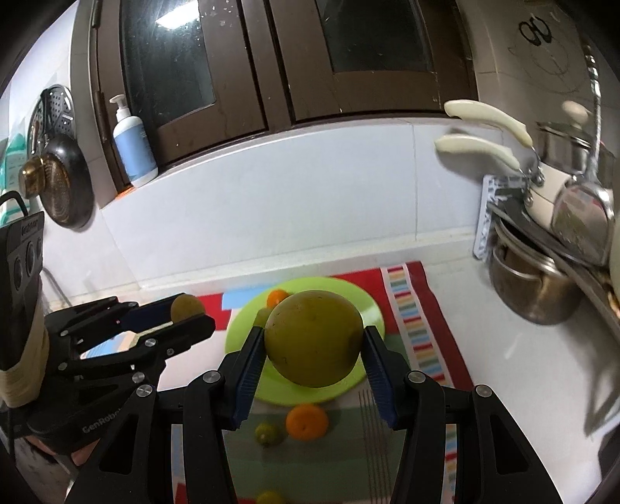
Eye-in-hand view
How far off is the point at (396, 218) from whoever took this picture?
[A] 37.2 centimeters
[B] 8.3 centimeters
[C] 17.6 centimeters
A

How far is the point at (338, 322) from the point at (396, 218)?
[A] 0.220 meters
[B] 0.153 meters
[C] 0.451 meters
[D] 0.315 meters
D

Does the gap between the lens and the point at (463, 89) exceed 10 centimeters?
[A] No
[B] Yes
B

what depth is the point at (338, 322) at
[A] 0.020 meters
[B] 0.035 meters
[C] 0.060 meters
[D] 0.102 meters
D

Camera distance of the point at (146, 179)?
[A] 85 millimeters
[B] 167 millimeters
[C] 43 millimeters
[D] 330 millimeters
D

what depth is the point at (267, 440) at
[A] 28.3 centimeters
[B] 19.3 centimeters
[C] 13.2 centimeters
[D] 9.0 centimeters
B

